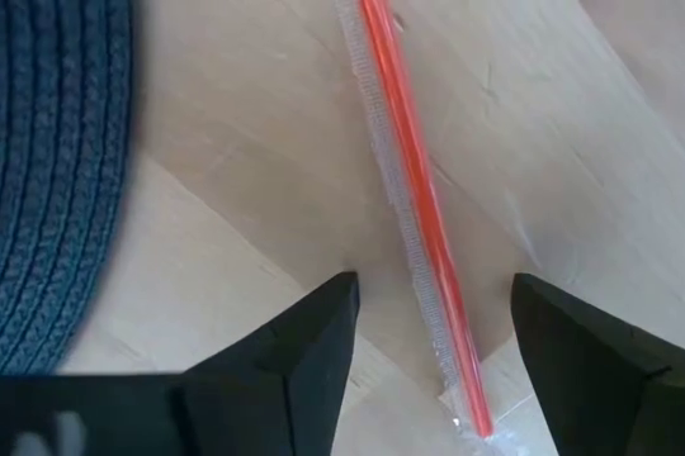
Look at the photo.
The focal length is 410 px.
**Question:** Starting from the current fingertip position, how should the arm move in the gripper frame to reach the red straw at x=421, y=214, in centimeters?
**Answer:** 0.5 left / 1.9 up / 0.8 forward

